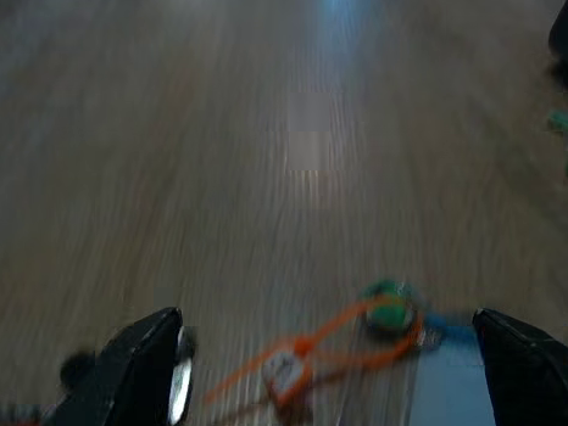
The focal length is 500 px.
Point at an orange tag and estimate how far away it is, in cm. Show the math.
Pixel: (285, 374)
Opposite edges: (269, 357), (299, 394)
Apparent size = sqrt((299 - 269)^2 + (394 - 357)^2) = 48 px
Real size ≈ 1.6 cm
Distance from the camera = focal length * real size / apparent size = 500 * 1.6 / 48 = 16.7 cm
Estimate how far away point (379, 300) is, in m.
0.19
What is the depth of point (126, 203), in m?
0.25
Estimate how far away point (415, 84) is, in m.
0.33
